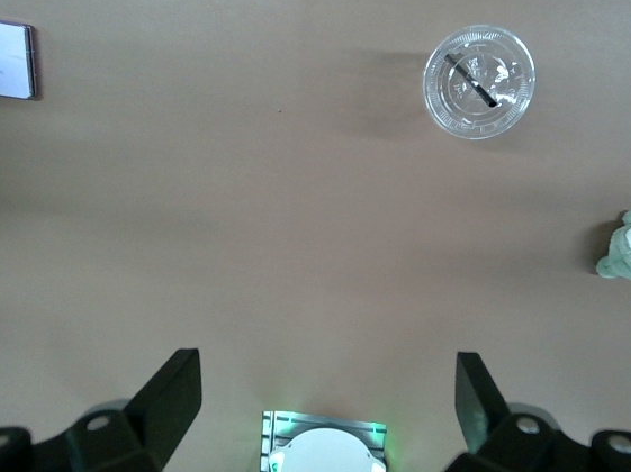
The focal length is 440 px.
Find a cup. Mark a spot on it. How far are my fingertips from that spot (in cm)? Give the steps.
Where the fingertips would meet: pixel (333, 362), depth ~ 16.4 cm
Cup: pixel (479, 82), depth ~ 38.7 cm
Ahead = object depth - fingertip depth = 38.7 - 16.4 = 22.3 cm
Right of the fingertips ~ 11.6 cm
Down from the fingertips ~ -16.8 cm
Straight-line distance = sqrt(ahead**2 + right**2 + down**2) = sqrt(22.3**2 + 11.6**2 + (-16.8)**2) = 30.2 cm
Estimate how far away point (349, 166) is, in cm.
55.8
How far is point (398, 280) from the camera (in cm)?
60.6
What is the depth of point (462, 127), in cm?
39.9
